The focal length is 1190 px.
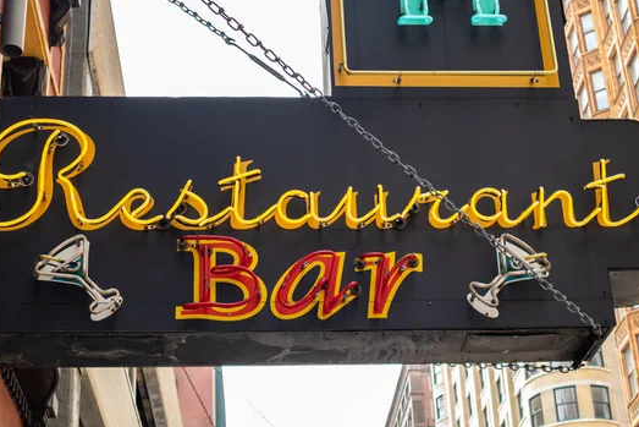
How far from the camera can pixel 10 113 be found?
1001cm

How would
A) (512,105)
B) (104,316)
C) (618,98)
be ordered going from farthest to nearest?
(618,98), (512,105), (104,316)

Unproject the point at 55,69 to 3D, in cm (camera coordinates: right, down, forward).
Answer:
(-389, -212, 1755)

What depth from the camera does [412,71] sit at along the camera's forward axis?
1099 cm

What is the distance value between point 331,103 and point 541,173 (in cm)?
192

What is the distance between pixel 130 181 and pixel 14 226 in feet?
3.39

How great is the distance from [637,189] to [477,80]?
1.79 m

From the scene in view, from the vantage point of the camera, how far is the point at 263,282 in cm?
939

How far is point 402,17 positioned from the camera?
11234 millimetres

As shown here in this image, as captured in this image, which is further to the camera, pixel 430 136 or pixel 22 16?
pixel 22 16

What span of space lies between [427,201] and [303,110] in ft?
4.58

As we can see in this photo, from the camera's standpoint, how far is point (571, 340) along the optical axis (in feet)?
31.4

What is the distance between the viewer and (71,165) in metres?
9.82

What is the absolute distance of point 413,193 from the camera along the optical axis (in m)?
10.1

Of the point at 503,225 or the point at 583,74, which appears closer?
the point at 503,225

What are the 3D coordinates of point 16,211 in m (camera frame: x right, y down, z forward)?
(-2.45, -0.02, 9.61)

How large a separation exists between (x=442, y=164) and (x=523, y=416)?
51282mm

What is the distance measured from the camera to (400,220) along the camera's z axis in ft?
32.1

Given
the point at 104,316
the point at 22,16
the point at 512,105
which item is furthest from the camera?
the point at 22,16

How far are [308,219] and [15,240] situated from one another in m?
2.34

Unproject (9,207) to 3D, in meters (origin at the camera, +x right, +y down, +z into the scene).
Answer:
(-2.51, -0.05, 9.61)

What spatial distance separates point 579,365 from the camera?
9796 mm

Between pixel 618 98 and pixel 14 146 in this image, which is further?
pixel 618 98
